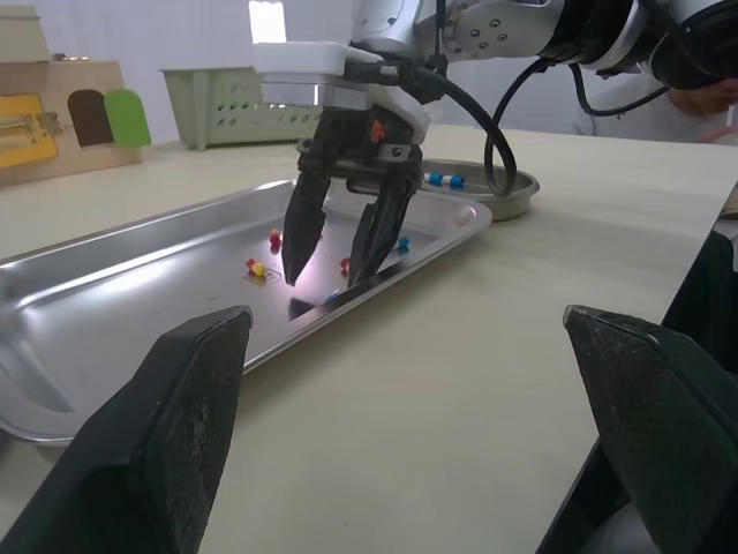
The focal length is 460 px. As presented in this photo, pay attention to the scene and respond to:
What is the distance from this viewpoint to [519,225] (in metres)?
0.36

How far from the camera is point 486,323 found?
0.23 metres

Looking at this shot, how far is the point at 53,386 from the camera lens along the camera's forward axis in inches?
7.44

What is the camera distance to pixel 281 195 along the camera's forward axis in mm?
403

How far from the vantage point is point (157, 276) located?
292 millimetres

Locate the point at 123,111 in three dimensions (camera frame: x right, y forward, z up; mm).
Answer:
(-327, 576, 217)

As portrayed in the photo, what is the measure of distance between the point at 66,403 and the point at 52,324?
8.4 cm

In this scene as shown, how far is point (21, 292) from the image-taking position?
255mm

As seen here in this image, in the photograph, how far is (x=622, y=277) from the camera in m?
0.28

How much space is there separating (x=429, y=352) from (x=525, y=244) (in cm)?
15.3

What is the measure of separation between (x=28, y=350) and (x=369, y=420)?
0.17m

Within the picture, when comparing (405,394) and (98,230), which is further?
(98,230)

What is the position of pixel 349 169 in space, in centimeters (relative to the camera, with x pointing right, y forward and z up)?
(-1.5, 25.8, 6.2)

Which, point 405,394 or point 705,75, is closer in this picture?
point 405,394

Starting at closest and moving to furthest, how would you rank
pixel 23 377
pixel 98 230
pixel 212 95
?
pixel 23 377 → pixel 98 230 → pixel 212 95

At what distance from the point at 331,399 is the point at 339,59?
146 millimetres

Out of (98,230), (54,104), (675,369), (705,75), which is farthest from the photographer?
(54,104)

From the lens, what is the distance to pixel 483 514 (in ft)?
0.45

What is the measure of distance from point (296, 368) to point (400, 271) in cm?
7.3

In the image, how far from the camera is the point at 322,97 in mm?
205

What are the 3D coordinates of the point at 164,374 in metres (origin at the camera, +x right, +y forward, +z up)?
(-0.031, 0.066, -0.014)

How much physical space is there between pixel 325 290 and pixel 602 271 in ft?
0.56

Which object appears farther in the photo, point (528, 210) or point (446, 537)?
point (528, 210)
